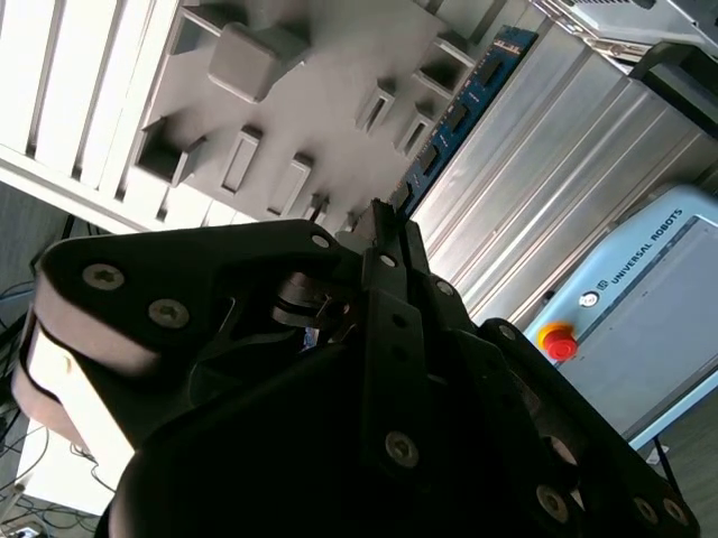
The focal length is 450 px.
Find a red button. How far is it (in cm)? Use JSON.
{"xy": [559, 344], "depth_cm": 40.8}
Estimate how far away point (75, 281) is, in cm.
7.4
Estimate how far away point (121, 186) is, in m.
0.405
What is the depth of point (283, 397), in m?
0.074
